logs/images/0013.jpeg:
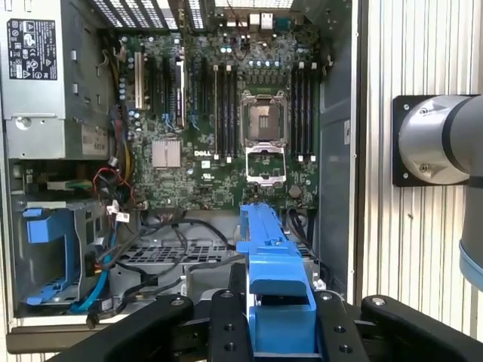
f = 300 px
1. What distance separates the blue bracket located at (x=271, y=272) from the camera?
4.2 inches.
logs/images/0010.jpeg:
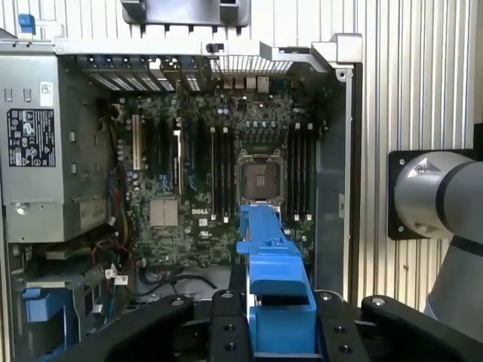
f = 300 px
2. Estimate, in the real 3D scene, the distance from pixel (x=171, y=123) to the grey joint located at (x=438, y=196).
16.8 inches.
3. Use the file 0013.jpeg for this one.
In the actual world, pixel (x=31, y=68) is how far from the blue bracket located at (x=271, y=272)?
14.3 inches.
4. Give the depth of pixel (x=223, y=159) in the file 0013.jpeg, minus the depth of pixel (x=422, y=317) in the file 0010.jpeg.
15.5 inches.
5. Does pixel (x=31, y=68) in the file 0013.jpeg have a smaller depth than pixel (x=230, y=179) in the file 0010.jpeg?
Yes.
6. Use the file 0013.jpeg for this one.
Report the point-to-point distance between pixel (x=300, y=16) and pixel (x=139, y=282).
18.2 inches.
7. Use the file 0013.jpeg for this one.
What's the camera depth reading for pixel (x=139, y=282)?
16.3 inches.
